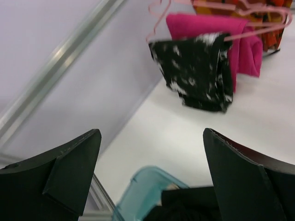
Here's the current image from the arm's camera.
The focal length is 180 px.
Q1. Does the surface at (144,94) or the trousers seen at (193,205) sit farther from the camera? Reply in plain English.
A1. Of the surface at (144,94) and the trousers seen at (193,205), the more remote from the camera is the surface at (144,94).

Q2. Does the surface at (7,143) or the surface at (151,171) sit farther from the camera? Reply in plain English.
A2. Of the surface at (7,143) and the surface at (151,171), the more remote from the camera is the surface at (151,171).

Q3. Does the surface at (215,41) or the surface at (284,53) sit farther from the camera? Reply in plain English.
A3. Of the surface at (215,41) and the surface at (284,53), the more remote from the camera is the surface at (284,53).

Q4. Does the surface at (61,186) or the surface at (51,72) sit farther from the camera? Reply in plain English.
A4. Of the surface at (61,186) and the surface at (51,72), the more remote from the camera is the surface at (51,72).

